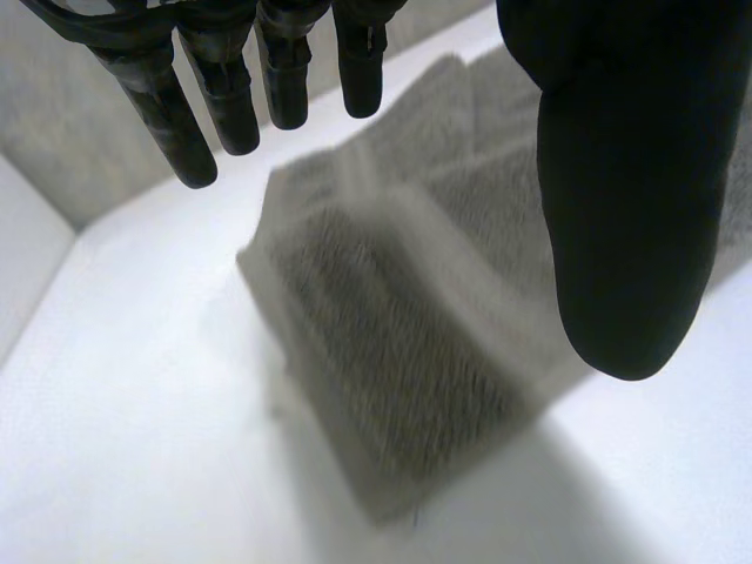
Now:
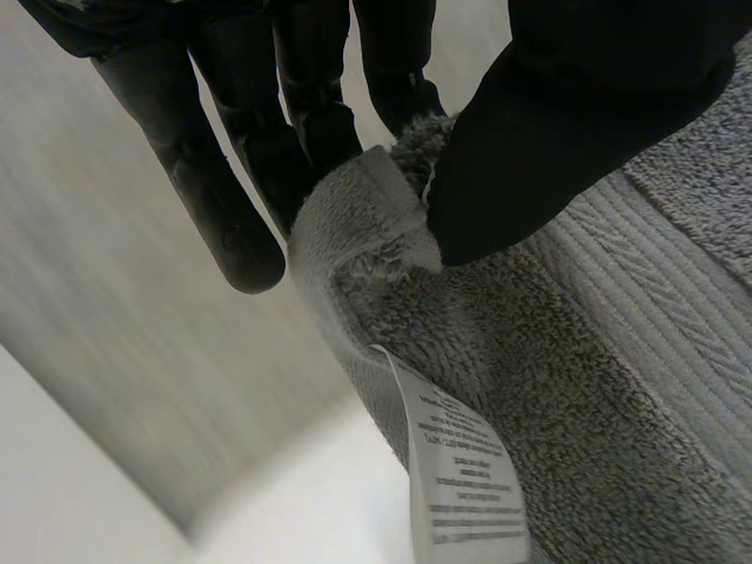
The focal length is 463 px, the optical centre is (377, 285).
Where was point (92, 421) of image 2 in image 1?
out of view
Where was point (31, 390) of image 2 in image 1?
out of view
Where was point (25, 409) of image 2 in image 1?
out of view
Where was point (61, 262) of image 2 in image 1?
out of view
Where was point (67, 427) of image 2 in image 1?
out of view
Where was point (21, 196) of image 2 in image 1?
out of view
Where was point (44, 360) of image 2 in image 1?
out of view
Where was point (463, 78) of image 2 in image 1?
out of view
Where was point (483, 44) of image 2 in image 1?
out of view
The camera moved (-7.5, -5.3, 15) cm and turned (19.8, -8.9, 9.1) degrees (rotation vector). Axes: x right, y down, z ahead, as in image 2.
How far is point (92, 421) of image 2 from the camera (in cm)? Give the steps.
In image 1: out of view, so can't triangulate
Estimated depth ≈ 53.9 cm
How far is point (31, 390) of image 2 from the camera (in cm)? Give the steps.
In image 1: out of view, so can't triangulate
Estimated depth ≈ 49.8 cm
